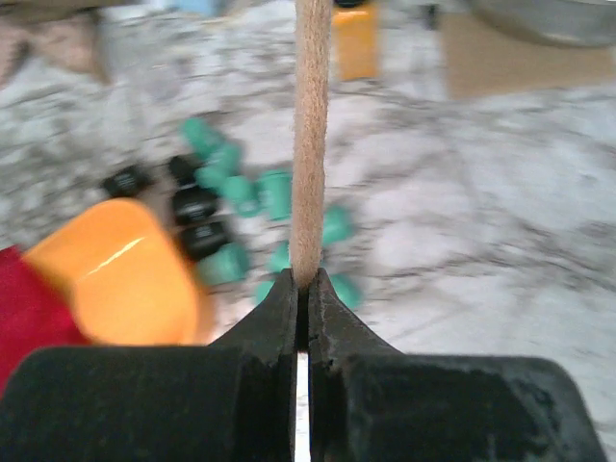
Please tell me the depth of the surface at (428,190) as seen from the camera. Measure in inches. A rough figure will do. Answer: around 14 in
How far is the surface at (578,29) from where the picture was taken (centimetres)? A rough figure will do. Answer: around 31 cm
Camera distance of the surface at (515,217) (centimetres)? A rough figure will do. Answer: around 33 cm
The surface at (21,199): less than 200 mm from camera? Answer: no
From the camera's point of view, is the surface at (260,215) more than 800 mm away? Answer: no
